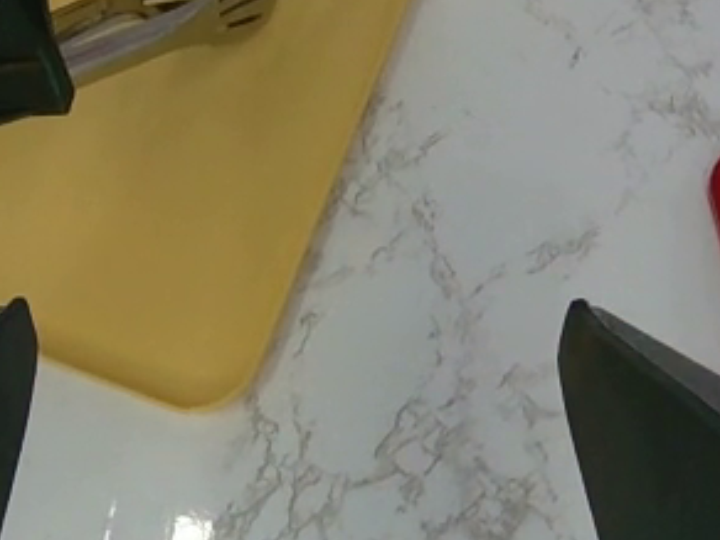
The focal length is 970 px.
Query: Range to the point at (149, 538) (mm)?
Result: About 454mm.
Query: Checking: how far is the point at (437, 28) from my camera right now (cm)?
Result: 52.0cm or so.
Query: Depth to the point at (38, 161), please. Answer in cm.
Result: It's 52.7cm away.
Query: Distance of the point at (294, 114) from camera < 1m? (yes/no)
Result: yes
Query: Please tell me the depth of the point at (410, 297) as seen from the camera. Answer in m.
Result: About 0.473m.
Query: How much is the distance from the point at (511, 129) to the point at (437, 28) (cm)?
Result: I get 7.4cm.
